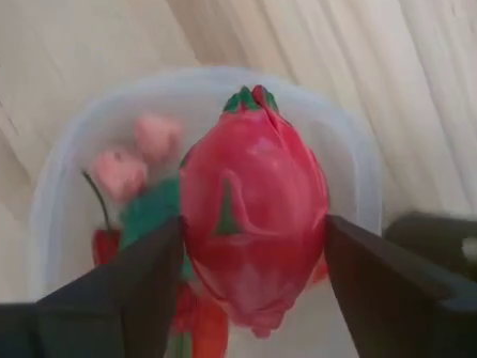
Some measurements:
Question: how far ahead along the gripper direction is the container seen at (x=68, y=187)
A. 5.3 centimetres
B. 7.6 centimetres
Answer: B

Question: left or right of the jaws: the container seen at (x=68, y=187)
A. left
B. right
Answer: A

